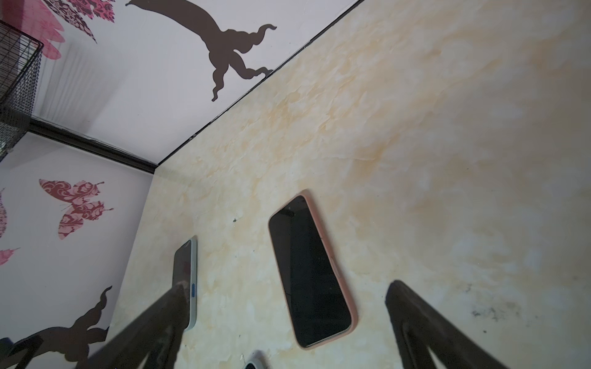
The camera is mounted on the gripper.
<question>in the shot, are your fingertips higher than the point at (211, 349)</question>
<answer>Yes</answer>
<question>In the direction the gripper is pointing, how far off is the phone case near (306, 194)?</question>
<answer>Approx. 0.182m</answer>
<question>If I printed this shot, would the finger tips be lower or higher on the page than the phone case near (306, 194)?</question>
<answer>Lower</answer>
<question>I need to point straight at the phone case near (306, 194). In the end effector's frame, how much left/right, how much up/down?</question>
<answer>0.030m right, 0.063m down</answer>
